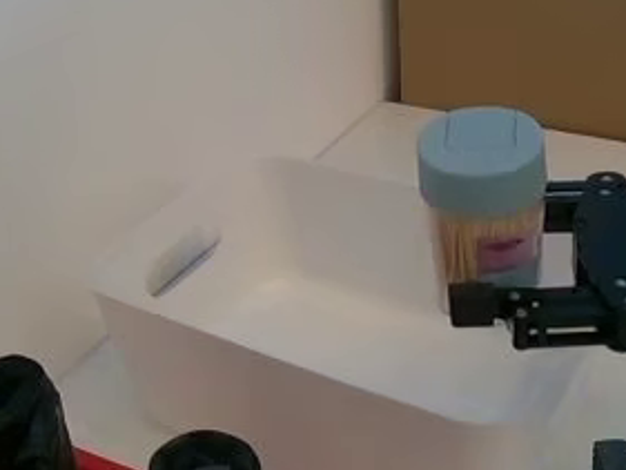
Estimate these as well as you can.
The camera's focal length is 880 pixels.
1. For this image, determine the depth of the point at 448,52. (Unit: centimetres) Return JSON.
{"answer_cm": 95.2}
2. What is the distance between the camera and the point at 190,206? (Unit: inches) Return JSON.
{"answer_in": 25.3}
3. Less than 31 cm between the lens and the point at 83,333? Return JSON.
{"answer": false}
